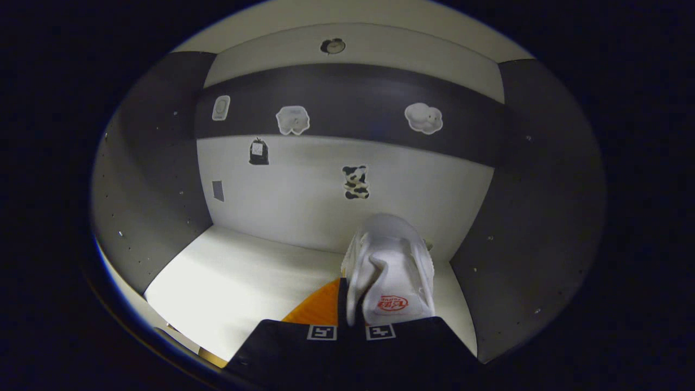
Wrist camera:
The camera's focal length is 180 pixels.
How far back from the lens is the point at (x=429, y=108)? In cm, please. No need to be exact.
16 centimeters.
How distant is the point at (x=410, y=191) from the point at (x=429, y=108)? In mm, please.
125 millimeters.
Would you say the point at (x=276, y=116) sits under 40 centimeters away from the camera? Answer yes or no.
Yes.
